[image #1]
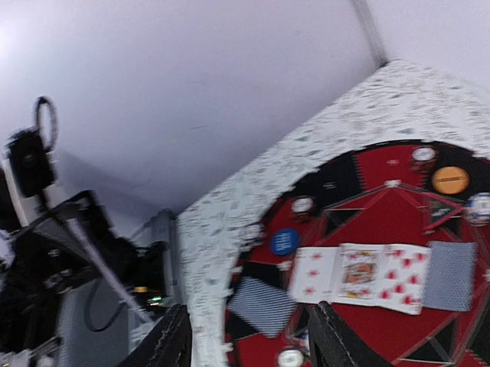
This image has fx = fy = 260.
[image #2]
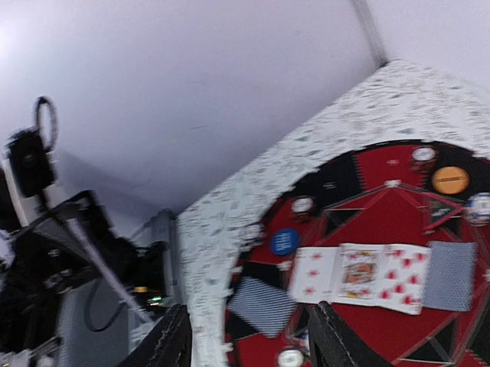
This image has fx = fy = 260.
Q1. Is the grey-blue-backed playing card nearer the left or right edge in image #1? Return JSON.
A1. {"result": "right"}

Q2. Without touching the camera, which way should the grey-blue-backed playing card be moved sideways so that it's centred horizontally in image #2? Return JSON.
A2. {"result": "left"}

